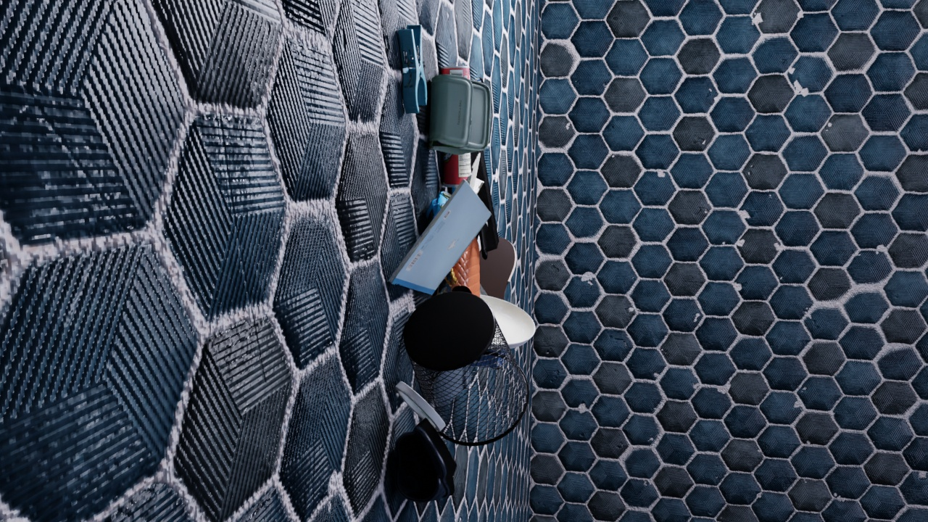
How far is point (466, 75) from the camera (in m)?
1.198
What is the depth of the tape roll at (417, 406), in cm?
97.7
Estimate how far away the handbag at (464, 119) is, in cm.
113.7
